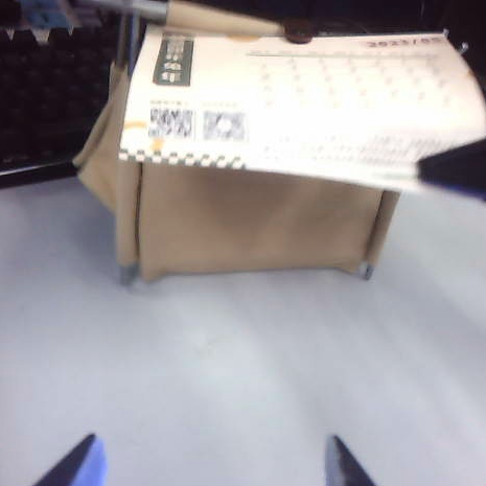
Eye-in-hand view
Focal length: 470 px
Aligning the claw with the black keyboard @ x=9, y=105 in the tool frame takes 17.0 cm to the left and 0.7 cm up.
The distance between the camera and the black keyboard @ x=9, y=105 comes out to 33.9 cm.
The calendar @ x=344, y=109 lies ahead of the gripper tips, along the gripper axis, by 14.6 cm.
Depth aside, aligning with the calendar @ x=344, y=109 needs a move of 4.5 cm to the right and 3.4 cm up.
